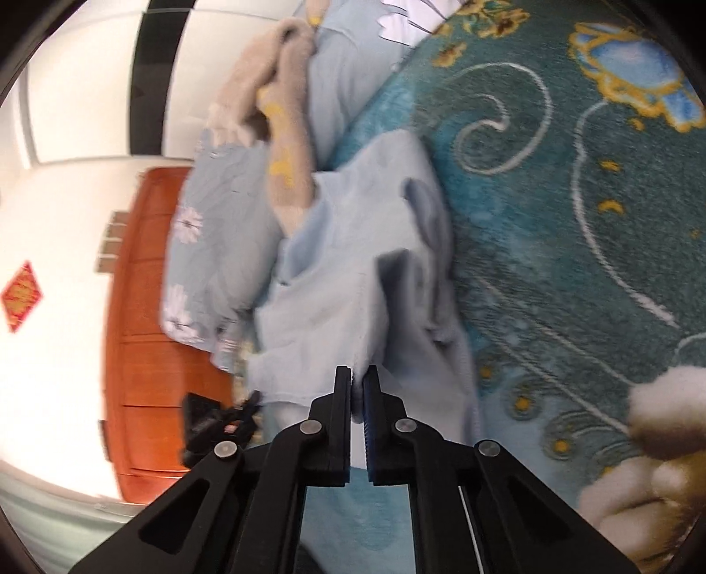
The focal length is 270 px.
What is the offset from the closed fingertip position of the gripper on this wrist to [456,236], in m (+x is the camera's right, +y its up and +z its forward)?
(0.053, 0.071, 0.004)

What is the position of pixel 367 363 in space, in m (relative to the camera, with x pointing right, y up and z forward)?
(0.006, -0.027, 0.119)

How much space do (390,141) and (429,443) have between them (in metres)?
0.176

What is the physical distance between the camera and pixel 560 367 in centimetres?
8.2

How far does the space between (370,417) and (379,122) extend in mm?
217

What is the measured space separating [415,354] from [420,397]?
0.072ft

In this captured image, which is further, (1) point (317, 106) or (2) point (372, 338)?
(1) point (317, 106)

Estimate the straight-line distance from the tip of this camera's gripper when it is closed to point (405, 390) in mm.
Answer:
27

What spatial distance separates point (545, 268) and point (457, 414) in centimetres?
7.8

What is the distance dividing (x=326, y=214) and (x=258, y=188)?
8.63 inches

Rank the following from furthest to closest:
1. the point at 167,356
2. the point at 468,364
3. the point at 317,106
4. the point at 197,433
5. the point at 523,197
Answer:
the point at 167,356 > the point at 197,433 > the point at 317,106 > the point at 468,364 > the point at 523,197

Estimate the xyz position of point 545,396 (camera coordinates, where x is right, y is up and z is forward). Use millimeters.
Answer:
(78, -38, 86)

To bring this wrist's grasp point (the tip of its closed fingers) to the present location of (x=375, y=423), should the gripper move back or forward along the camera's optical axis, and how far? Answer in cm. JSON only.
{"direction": "back", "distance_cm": 4.8}

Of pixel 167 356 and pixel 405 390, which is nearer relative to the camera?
pixel 405 390

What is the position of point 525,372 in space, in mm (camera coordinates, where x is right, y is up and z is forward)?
(73, -30, 96)

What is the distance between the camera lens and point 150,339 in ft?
2.710

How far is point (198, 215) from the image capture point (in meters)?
0.787

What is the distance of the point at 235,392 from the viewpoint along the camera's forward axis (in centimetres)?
87.9

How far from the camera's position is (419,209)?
13.6 cm

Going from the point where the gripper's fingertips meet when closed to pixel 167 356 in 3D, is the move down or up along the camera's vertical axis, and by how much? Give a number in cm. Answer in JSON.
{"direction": "down", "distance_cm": 16.6}

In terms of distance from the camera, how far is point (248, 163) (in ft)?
2.497

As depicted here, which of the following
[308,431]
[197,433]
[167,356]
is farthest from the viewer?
[167,356]

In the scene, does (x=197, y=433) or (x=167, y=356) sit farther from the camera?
(x=167, y=356)

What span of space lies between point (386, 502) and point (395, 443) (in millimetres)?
148

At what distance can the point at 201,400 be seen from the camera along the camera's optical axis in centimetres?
34.0

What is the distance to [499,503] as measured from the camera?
0.043 meters

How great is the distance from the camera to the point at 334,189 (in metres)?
0.226
